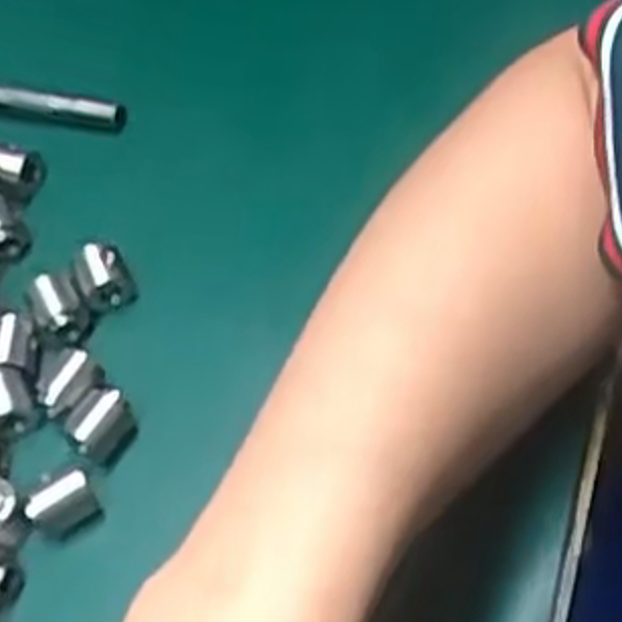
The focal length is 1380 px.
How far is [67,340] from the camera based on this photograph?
17.26 inches

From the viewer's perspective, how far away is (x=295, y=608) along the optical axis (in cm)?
29.0

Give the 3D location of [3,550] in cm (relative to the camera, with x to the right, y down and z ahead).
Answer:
(-8.5, 6.7, 40.2)

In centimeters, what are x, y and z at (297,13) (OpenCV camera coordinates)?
(-0.7, -15.3, 70.4)

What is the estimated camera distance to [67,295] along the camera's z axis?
43.2 centimetres

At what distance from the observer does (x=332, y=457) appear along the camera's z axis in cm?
30.9

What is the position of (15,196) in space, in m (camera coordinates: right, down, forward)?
(-0.099, -0.039, 0.474)

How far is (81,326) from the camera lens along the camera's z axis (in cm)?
43.8

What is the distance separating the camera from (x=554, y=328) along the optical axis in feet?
1.123

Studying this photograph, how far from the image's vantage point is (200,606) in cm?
29.1

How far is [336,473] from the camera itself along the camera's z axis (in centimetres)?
30.8

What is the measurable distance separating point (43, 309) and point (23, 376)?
0.070 ft

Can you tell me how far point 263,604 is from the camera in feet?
0.947
